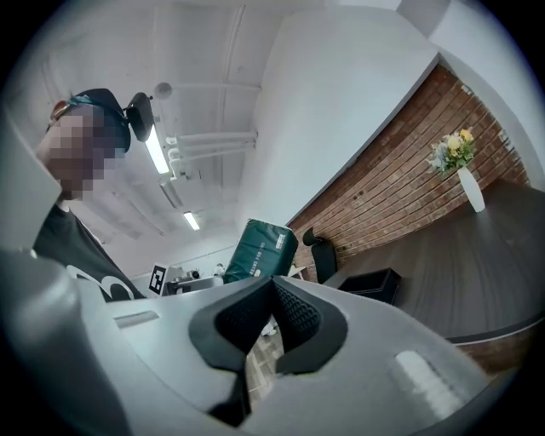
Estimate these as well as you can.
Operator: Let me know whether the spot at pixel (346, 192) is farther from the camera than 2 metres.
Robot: nope
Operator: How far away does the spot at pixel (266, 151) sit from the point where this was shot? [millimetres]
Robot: Looks like 1663 millimetres.
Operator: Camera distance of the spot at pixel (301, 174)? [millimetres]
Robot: Maybe 1249 millimetres.
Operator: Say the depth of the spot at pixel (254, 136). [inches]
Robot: The camera is 69.3 inches from the spot at pixel (254, 136).
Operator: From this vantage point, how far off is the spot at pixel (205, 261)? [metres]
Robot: I'd say 3.985 metres.
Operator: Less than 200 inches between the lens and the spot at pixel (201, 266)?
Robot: yep
